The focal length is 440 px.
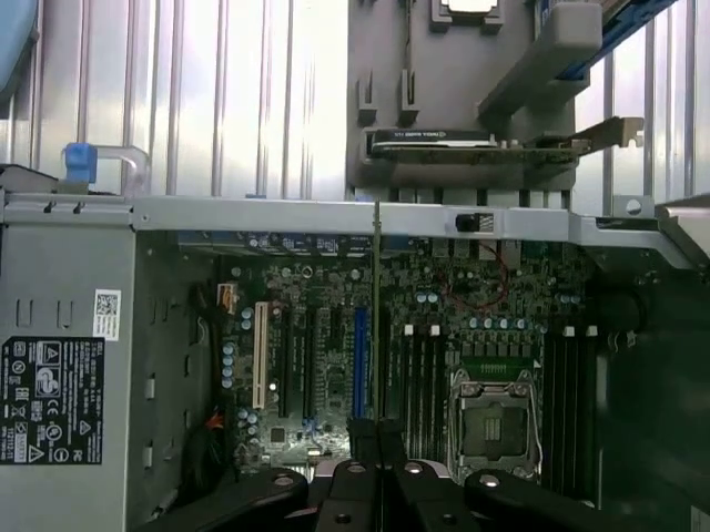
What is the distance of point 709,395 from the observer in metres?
0.260

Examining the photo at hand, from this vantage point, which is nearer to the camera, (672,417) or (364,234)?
(364,234)

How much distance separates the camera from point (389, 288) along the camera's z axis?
0.371 meters

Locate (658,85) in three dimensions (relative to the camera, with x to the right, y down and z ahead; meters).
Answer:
(0.288, -0.176, 0.409)

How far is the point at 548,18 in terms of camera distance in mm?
263

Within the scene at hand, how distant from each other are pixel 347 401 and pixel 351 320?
68 millimetres

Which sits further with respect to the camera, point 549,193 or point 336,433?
point 549,193

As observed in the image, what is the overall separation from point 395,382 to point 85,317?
238 millimetres

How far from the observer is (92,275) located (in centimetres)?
21.8

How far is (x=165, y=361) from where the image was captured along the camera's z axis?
266 millimetres

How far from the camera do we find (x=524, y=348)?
0.371m

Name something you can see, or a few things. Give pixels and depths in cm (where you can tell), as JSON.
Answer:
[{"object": "ram", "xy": [377, 323]}, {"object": "socket", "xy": [494, 415], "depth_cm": 36.9}, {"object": "motherboard", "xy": [322, 366], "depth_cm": 36.7}]

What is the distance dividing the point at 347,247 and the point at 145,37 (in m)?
0.287

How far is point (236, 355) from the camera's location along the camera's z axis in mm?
362

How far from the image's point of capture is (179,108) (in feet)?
1.263

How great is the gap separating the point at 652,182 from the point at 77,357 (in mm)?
477

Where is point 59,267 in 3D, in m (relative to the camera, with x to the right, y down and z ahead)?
(-0.148, -0.002, 0.217)

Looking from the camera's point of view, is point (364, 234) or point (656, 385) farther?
point (656, 385)
